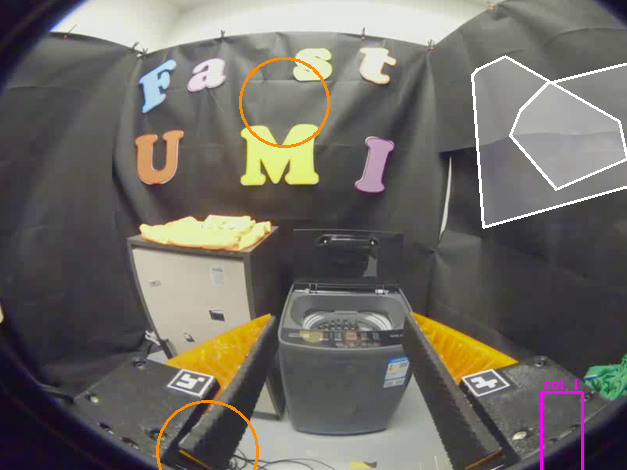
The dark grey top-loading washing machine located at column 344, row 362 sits 51.0 cm from the camera.
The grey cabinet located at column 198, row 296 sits 60.5 cm from the camera.
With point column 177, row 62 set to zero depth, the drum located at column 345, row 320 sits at -13.0 cm.
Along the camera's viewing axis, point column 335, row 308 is 79.5 cm out.
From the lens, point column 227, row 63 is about 93.5 cm away.
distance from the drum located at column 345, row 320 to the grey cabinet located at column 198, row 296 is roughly 46.0 cm
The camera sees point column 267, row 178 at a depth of 111.3 cm.
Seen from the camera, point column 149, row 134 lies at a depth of 102.4 cm.
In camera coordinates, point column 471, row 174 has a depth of 85.5 cm.
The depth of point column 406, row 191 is 110.5 cm.
